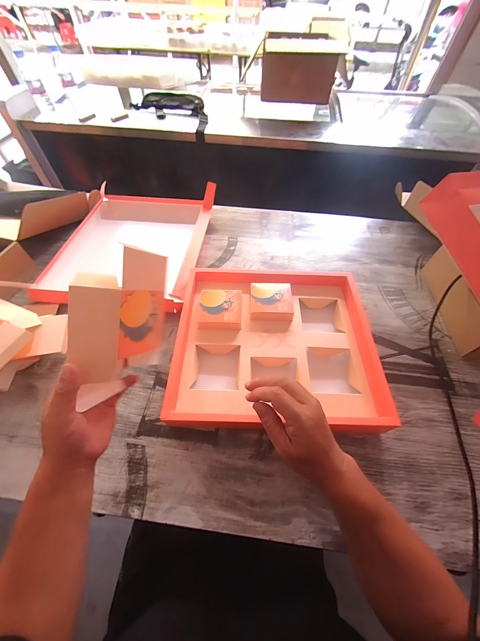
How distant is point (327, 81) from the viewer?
1.013 metres

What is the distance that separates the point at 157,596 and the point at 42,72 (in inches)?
62.38

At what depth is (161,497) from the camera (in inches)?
14.05

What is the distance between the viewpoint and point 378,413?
0.384 metres

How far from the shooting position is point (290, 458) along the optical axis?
28.4 centimetres

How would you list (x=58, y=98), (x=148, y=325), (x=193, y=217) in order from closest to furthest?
(x=148, y=325)
(x=193, y=217)
(x=58, y=98)

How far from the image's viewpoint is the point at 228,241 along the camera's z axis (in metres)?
0.690

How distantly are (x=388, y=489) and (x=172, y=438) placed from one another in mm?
345

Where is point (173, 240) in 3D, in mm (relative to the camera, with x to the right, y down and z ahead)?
(-190, -228, 693)

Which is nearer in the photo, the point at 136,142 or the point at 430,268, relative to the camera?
the point at 430,268

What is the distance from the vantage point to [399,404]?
440 millimetres

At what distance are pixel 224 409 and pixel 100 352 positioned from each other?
22.4 cm

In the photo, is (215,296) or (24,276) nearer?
(215,296)

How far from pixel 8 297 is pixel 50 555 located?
0.519 m

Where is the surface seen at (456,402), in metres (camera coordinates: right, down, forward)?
(0.394, 0.149, 0.442)

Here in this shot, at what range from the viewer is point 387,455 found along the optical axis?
393 millimetres

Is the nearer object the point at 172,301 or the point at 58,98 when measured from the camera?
the point at 172,301

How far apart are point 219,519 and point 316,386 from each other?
10.58 inches

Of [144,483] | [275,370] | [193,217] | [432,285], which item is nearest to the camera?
[144,483]

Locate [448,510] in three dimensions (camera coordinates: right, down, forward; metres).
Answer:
(0.304, 0.277, 0.354)

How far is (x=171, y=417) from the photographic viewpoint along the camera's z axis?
1.199ft

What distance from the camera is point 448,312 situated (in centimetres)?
51.4

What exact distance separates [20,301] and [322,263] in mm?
735
